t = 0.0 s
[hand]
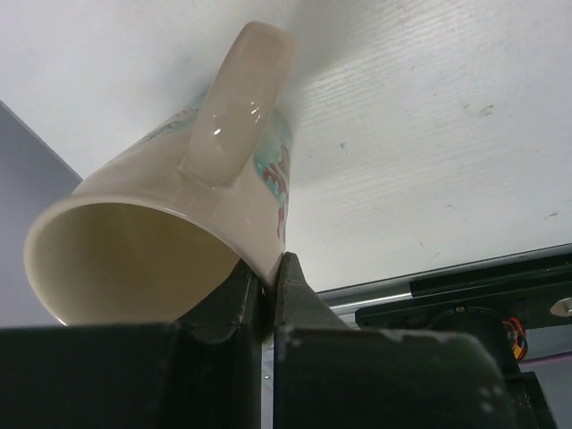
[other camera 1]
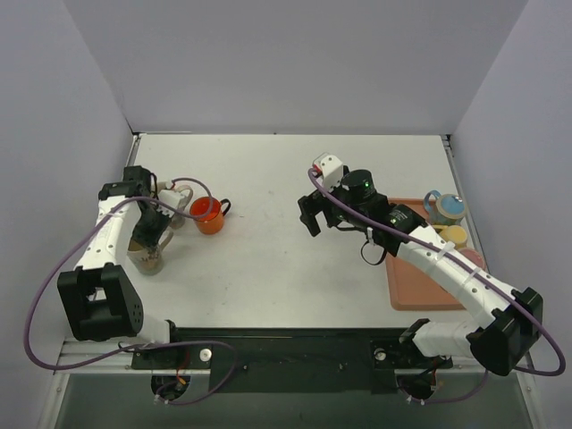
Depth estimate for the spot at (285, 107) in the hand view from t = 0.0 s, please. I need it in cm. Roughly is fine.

22 cm

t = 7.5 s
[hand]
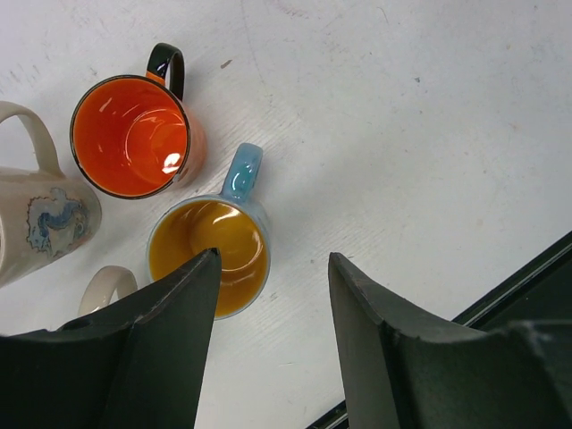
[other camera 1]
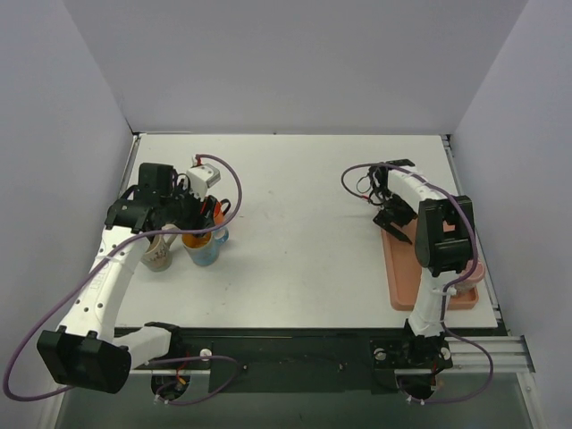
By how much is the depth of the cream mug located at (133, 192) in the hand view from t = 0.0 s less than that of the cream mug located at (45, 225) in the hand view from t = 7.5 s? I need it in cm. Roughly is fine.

15 cm

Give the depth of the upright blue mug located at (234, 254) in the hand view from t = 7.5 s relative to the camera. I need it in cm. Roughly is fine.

35 cm

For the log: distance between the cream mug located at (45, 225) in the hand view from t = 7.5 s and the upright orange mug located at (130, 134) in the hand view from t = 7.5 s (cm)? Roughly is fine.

12 cm

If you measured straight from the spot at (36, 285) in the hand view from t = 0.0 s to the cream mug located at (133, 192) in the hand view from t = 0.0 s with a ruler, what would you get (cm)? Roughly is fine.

6 cm

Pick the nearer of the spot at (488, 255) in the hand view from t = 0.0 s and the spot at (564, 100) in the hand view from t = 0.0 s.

the spot at (564, 100) in the hand view from t = 0.0 s

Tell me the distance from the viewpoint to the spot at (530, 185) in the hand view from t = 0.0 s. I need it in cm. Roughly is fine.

23 cm

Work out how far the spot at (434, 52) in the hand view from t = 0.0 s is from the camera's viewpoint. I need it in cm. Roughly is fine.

19 cm

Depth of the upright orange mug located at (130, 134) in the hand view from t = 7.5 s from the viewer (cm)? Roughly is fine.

32 cm

